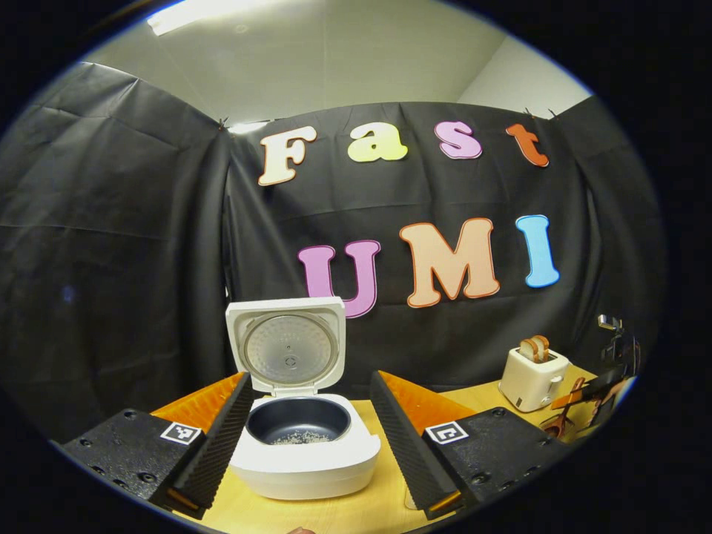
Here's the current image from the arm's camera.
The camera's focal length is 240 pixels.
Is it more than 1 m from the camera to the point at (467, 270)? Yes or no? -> No.
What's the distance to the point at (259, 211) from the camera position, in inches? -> 34.3 in.
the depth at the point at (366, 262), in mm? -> 784 mm.
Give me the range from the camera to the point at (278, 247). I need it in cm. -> 85.8 cm.
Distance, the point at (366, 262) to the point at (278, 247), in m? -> 0.341 m.
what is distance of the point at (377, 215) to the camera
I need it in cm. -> 78.6 cm.
